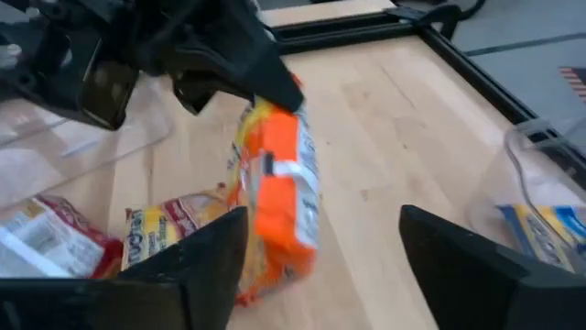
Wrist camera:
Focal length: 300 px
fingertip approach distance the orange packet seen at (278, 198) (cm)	2.4
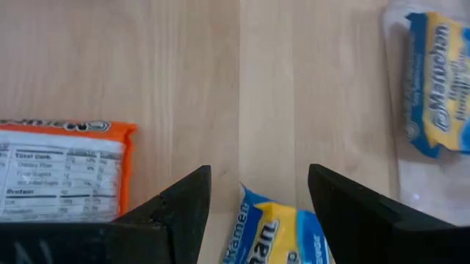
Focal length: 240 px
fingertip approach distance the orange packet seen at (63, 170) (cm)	0.8
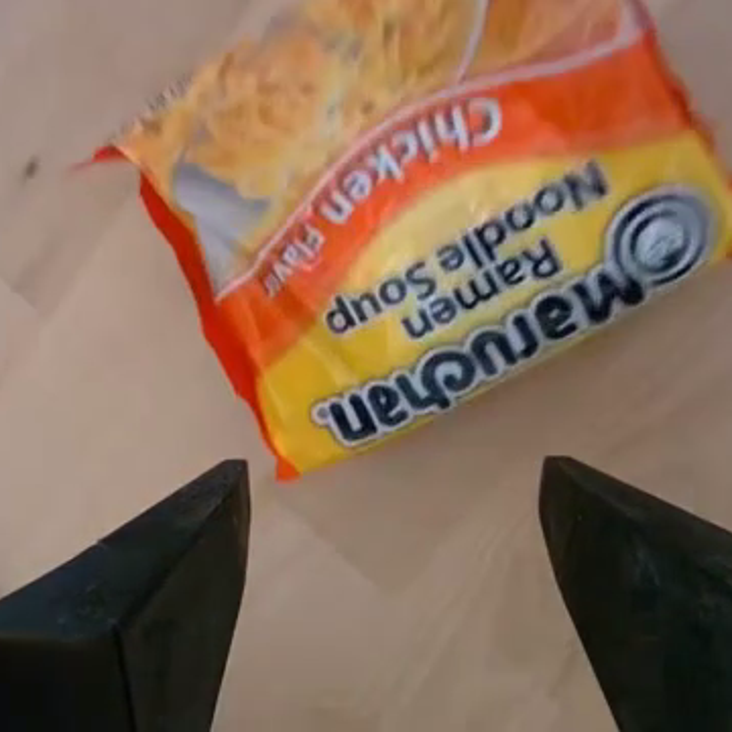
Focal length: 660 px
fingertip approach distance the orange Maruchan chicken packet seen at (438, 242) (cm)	5.2
